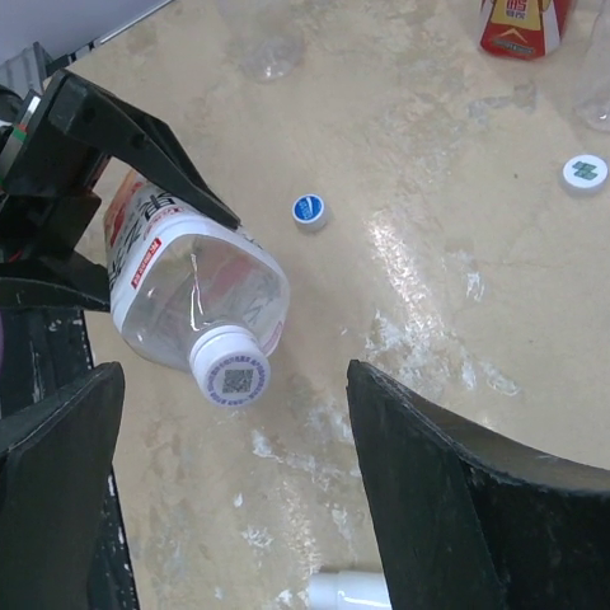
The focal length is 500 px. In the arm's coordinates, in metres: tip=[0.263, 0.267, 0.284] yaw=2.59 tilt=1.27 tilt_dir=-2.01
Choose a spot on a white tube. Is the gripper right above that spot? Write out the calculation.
White tube: at (347, 590)
Going straight down, the gripper lands at: (352, 455)
Offset right in the picture ≈ -0.007 m
Offset up in the picture ≈ -0.090 m
Picture right, in the arm's axes = (cos(yaw), sin(yaw)) = (cos(2.59), sin(2.59)) = (-0.852, 0.524)
Picture up, in the arm's axes = (-sin(yaw), cos(yaw)) = (-0.524, -0.852)
Move = offset right × picture right + offset up × picture up = -0.007 × (-0.852, 0.524) + (-0.090) × (-0.524, -0.852) = (0.053, 0.073) m
Target = tip + move = (0.263, 0.267) + (0.053, 0.073) = (0.316, 0.340) m
Distance to move = √(0.053² + 0.073²) = 0.090 m
Lined up (within 0.02 m)? 0.090 ≥ 0.02, so no
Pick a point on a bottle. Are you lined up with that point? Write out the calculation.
Bottle: at (200, 298)
Going straight down, the gripper lands at: (352, 455)
Offset right in the picture ≈ -0.033 m
Offset up in the picture ≈ 0.049 m
Picture right, in the arm's axes = (cos(yaw), sin(yaw)) = (cos(2.59), sin(2.59)) = (-0.852, 0.524)
Picture up, in the arm's axes = (-sin(yaw), cos(yaw)) = (-0.524, -0.852)
Move = offset right × picture right + offset up × picture up = -0.033 × (-0.852, 0.524) + 0.049 × (-0.524, -0.852) = (0.002, -0.059) m
Target = tip + move = (0.263, 0.267) + (0.002, -0.059) = (0.265, 0.208) m
Distance to move = √(0.002² + (-0.059)²) = 0.059 m
Lined up (within 0.02 m)? 0.059 ≥ 0.02, so no
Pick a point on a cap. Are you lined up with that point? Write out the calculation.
Cap: at (229, 362)
Going straight down, the gripper lands at: (352, 455)
Offset right in the picture ≈ -0.015 m
Offset up in the picture ≈ 0.014 m
Picture right, in the arm's axes = (cos(yaw), sin(yaw)) = (cos(2.59), sin(2.59)) = (-0.852, 0.524)
Picture up, in the arm's axes = (-sin(yaw), cos(yaw)) = (-0.524, -0.852)
Move = offset right × picture right + offset up × picture up = -0.015 × (-0.852, 0.524) + 0.014 × (-0.524, -0.852) = (0.005, -0.020) m
Target = tip + move = (0.263, 0.267) + (0.005, -0.020) = (0.268, 0.247) m
Distance to move = √(0.005² + (-0.020)²) = 0.021 m
Lined up (within 0.02 m)? 0.021 ≥ 0.02, so no
